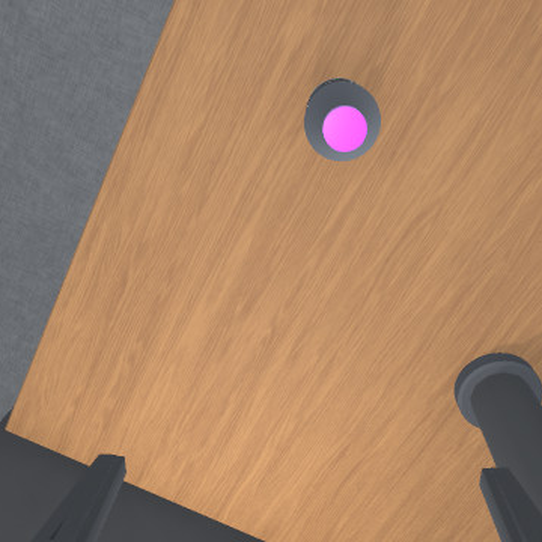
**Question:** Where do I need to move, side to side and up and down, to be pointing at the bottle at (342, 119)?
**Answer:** Right by 23 mm, then up by 54 mm

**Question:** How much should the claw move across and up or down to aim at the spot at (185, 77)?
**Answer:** Left by 113 mm, then up by 76 mm

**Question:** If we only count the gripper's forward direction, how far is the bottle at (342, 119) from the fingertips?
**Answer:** 274 mm

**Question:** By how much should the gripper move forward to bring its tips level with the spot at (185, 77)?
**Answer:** 412 mm

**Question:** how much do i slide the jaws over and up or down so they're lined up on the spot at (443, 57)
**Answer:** Right by 118 mm, then up by 93 mm

